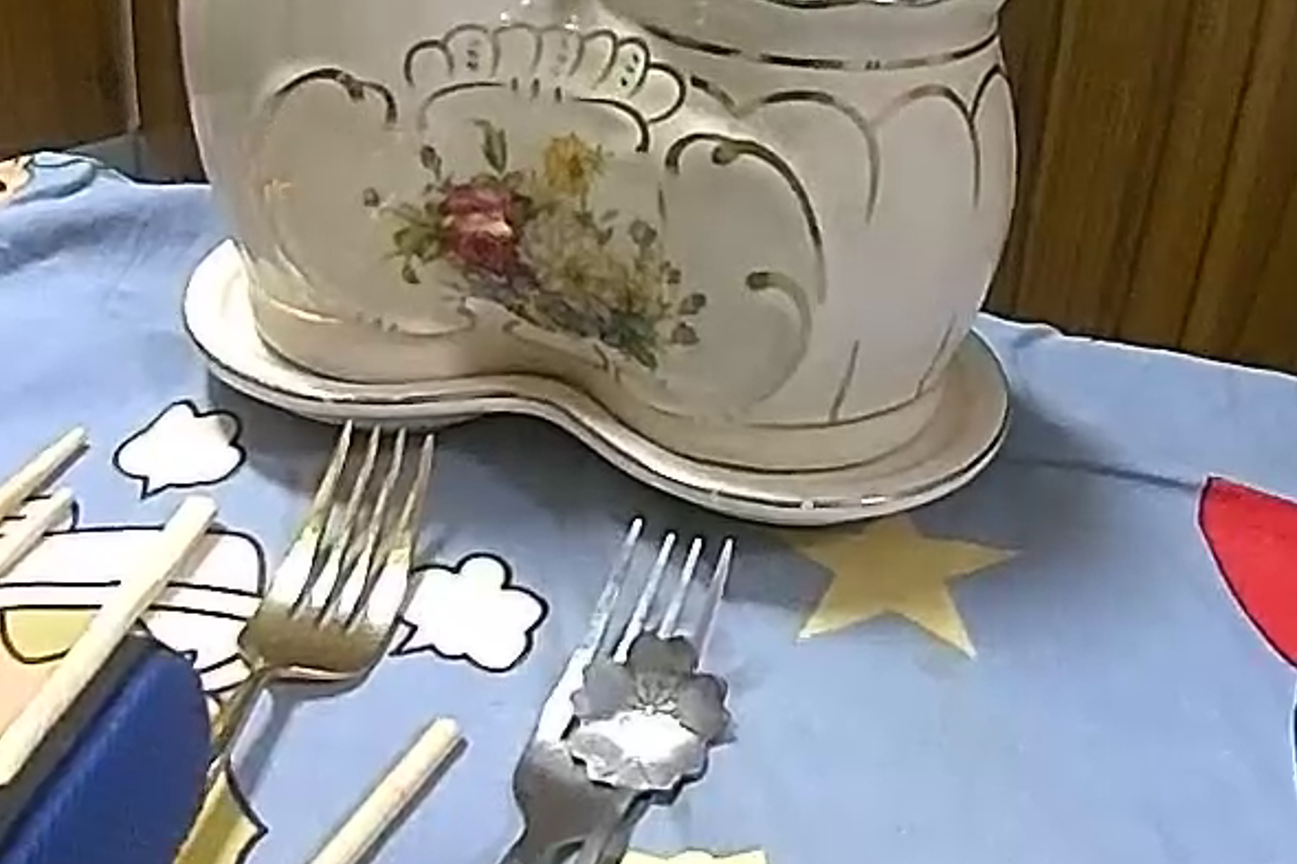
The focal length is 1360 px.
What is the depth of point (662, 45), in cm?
22.9
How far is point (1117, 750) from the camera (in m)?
0.226
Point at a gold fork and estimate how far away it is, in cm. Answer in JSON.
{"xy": [330, 566], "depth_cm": 25.2}
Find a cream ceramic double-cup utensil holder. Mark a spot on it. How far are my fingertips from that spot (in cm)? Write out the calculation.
Where the fingertips would meet: pixel (751, 654), depth ≈ 12.9 cm
Cream ceramic double-cup utensil holder: pixel (594, 115), depth ≈ 23.7 cm
Forward = object depth − fingertip depth = 23.7 − 12.9 = 10.8 cm
Right of the fingertips ≈ -2.7 cm
Down from the fingertips ≈ -6.6 cm
Straight-line distance = √(forward² + right² + down²) = √(10.8² + (-2.7)² + (-6.6)²) = 12.9 cm
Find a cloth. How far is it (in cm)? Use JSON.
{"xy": [1089, 818], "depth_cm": 21.1}
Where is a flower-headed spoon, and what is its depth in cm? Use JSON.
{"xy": [638, 709], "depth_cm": 22.2}
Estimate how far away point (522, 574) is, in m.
0.259
